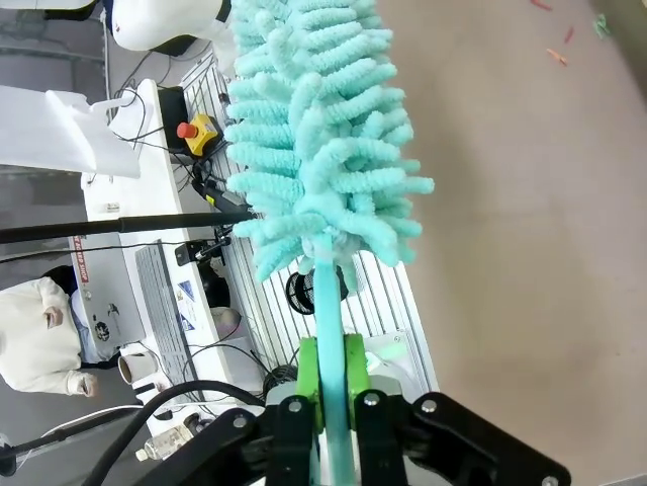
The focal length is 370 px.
### Judging from the image, how far is point (592, 401) from point (164, 131)? Give it in inches. No need to be exact. Write numbers in words.
Forty-two inches

### Measure the straight-line distance from point (241, 269) to point (141, 276). Give it in inches. No need to be exact. Write numbers in words.
Thirteen inches

### Taking depth into account, what's the distance between point (575, 112) and point (162, 320)? Give it in inches. No need to be exact. Write numbers in words.
Forty inches

### what depth is point (592, 401) at
Give it in inches. No need to be exact. Write numbers in words.
Fourteen inches

### how much further back is point (241, 269) compared to point (575, 112)
Give it in inches. No need to be exact. Write numbers in words.
Twenty inches

### Depth estimate for point (177, 147), please. Give it in inches. No need to be exact. Write numbers in words.
Thirty-six inches

### Please report the distance between the lens and point (164, 131). Give it in inches. No need to be exact. Write numbers in words.
Thirty-five inches

